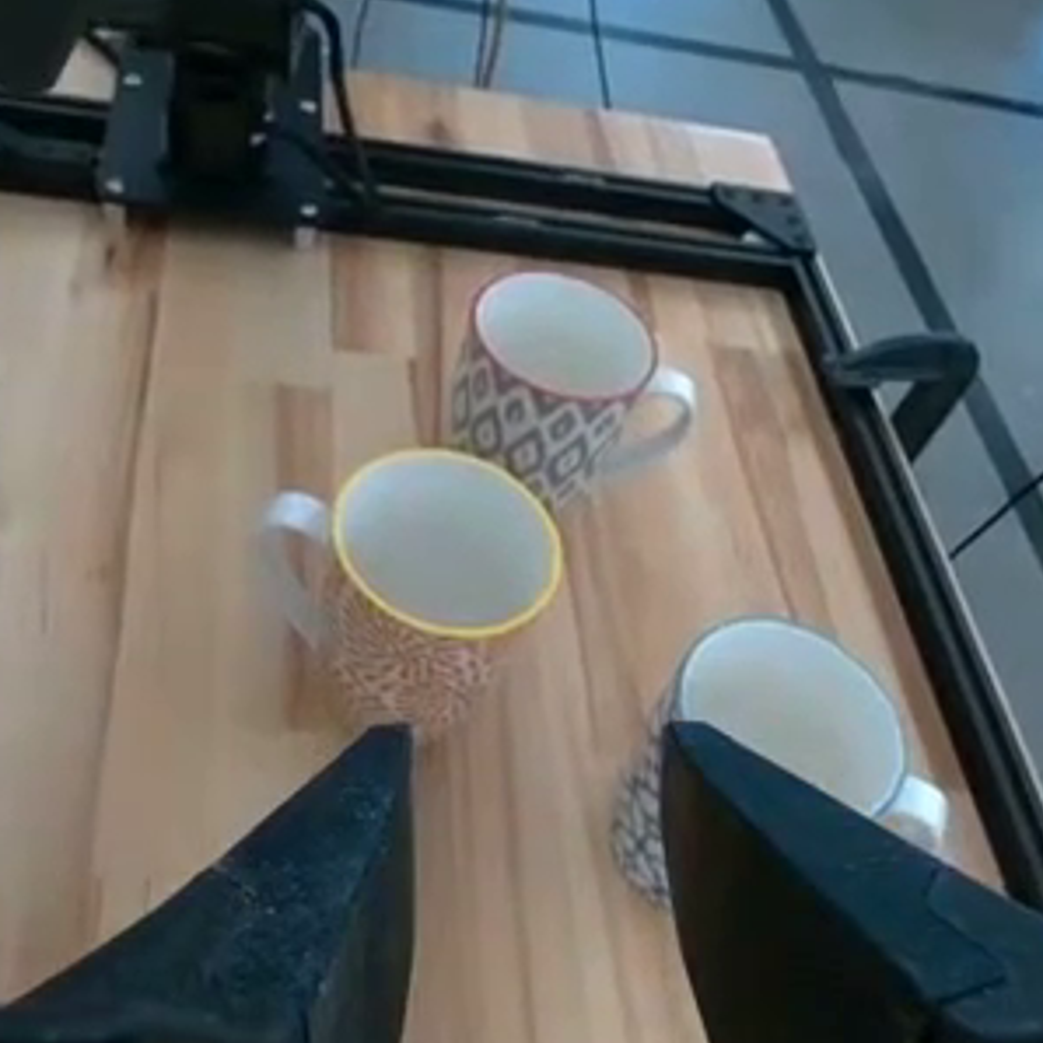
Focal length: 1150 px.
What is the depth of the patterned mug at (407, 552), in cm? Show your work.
Real size ~ 9.1 cm
Endpoints: (357, 473), (489, 679)
Size in the image = sqrt((489 - 357)**2 + (679 - 473)**2) = 245 px
Depth = focal length * real size / size in the image = 1150 * 9.1 / 245 = 42.7 cm
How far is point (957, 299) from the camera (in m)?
2.474
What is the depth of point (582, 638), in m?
0.539
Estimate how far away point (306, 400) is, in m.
0.594
